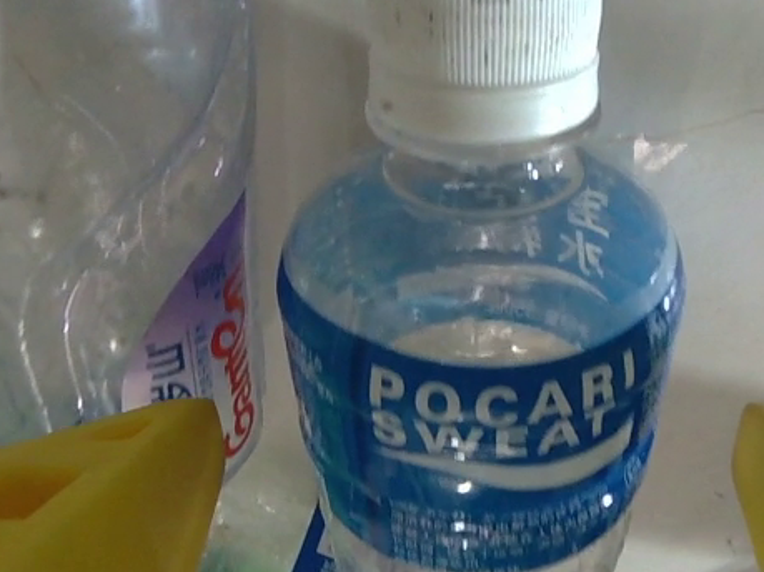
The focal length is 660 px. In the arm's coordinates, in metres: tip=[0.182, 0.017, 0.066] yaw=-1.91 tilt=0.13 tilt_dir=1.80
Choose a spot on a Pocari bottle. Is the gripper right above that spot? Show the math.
Pocari bottle: pixel (481, 381)
Where the gripper would land: (480, 433)
Gap right in the picture: about 0.001 m
Gap up in the picture: about 0.018 m
Picture right, in the arm's axes = (cos(yaw), sin(yaw)) = (cos(-1.91), sin(-1.91)) = (-0.333, -0.943)
Picture up, in the arm's axes = (-sin(yaw), cos(yaw)) = (0.943, -0.333)
Move = gap right * picture right + gap up * picture up = 0.001 * (-0.333, -0.943) + 0.018 * (0.943, -0.333) = (0.017, -0.007) m
New position = tip + move = (0.182, 0.017) + (0.017, -0.007) = (0.199, 0.010) m
Length of the move = sqrt(0.017^2 + (-0.007)^2) = 0.018 m
Lined up (within 0.02 m)? 0.018 < 0.02, so yes
